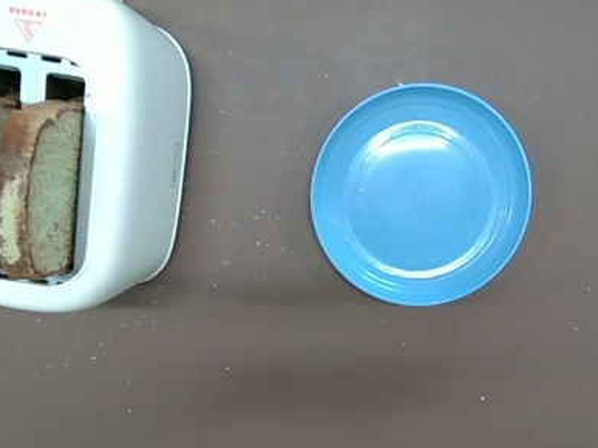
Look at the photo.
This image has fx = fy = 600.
I'd like to know the distance between the point at 289,383 and the point at 346,294.
Options: 422mm | 107mm | 213mm

107mm

Compute the norm of the vector from the point at 428,408 to the point at 240,47.
Options: 196mm | 388mm

388mm

Would the point at 240,47 be more than 290mm from the camera in this shot?
Options: No | Yes

Yes

What depth would a depth sensor at the camera report for the point at 289,383?
Options: 990mm | 584mm

584mm

Is the point at 428,408 in excess of 1000mm from the lens?
Options: No | Yes

No

How distant is the point at 206,118 from the point at 82,445?
Options: 350mm | 521mm | 776mm

350mm

Please report the distance between the lens and the point at 459,419.
Options: 580mm | 889mm | 378mm

580mm

